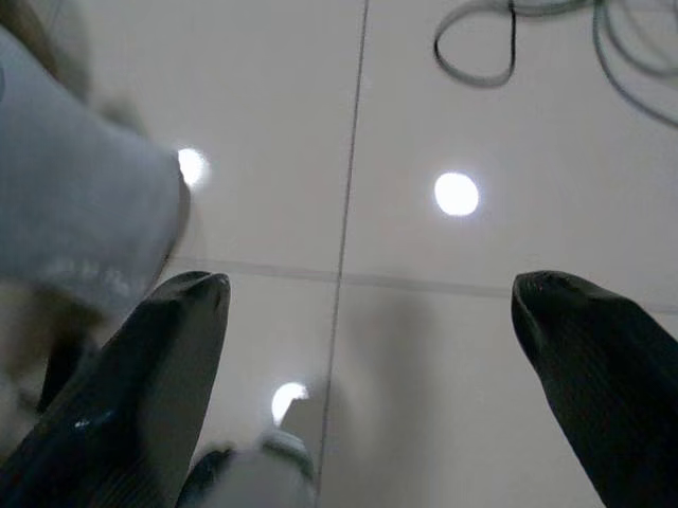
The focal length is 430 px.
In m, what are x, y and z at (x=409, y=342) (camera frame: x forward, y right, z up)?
(0.617, 0.101, -0.133)

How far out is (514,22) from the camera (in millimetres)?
759

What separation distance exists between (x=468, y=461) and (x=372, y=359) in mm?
184

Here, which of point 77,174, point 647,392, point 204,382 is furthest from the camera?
point 77,174

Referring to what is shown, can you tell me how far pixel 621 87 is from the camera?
2.378 feet

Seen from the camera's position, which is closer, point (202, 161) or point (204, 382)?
point (204, 382)

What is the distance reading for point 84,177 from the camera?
47.3 cm

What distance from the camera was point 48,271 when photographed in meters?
0.477

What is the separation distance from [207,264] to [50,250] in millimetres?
219

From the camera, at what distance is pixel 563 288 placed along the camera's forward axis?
84mm

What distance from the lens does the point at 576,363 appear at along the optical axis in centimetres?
7.6

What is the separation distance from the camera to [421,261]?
649mm

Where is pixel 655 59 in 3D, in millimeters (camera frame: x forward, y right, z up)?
(734, 539, 323)

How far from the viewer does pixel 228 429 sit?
588mm

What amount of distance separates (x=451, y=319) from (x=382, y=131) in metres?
0.318

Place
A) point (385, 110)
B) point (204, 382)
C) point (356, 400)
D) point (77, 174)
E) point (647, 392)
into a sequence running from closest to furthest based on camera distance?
point (647, 392)
point (204, 382)
point (77, 174)
point (356, 400)
point (385, 110)

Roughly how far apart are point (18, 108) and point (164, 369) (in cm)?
45.5

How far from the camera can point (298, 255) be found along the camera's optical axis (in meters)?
0.650

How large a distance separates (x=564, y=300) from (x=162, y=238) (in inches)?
24.26

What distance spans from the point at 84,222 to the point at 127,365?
0.499 meters

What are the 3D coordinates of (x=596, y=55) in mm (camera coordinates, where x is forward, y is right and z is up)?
(739, 445, 334)

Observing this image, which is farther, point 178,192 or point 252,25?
point 252,25

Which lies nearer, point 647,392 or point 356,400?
point 647,392
